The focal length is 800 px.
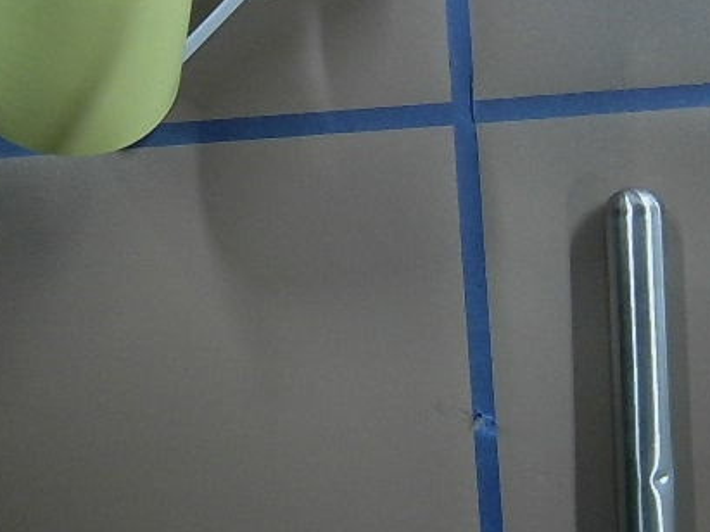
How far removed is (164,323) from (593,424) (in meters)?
0.19

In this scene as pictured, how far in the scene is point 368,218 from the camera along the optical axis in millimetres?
346

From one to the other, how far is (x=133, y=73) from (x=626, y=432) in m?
0.24

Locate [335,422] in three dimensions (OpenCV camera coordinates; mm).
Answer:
(-8, 68, 351)

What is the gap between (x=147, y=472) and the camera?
35.3cm

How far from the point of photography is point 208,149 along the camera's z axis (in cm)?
34.6

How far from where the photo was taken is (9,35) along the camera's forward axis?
0.682 ft

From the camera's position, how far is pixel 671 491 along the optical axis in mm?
335

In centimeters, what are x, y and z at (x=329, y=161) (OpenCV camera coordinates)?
(-1.1, -4.5, 34.5)

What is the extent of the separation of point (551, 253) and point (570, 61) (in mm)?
82

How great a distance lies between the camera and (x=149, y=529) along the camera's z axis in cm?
35.4

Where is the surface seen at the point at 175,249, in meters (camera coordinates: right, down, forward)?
(-0.078, -0.007, 0.348)

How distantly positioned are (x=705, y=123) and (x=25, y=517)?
0.34 meters

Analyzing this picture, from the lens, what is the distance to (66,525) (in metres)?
0.35

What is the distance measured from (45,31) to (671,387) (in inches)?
11.07

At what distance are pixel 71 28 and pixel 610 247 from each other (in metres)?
0.23

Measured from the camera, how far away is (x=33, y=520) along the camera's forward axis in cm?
35.5

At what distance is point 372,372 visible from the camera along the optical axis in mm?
349
